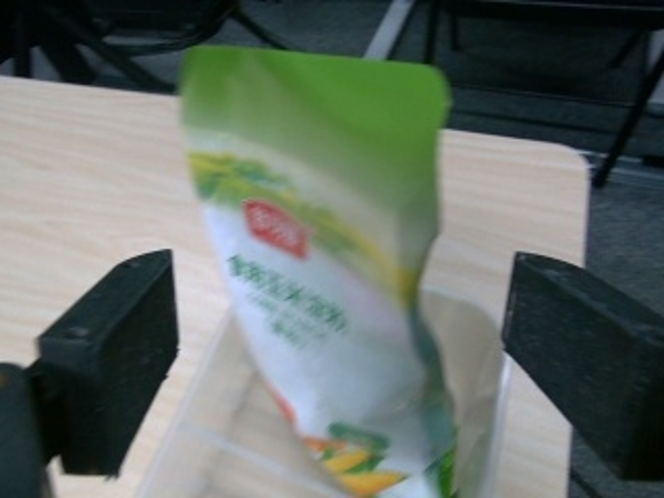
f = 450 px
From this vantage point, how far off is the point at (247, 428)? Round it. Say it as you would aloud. Twenty-seven centimetres.
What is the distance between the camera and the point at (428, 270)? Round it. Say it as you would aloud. Thirty-two centimetres.
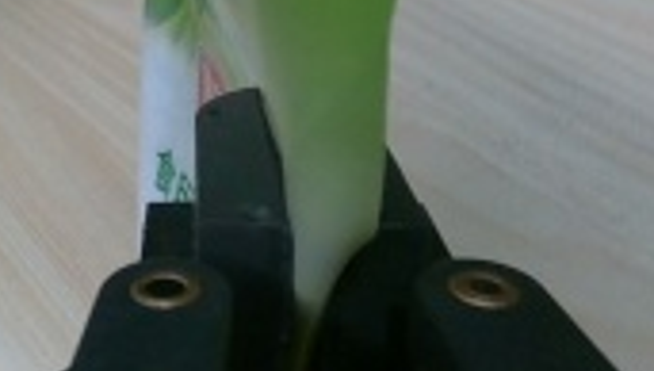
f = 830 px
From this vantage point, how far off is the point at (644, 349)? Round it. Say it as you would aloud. Twenty-four centimetres.
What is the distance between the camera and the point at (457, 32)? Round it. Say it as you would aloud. Thirty centimetres.
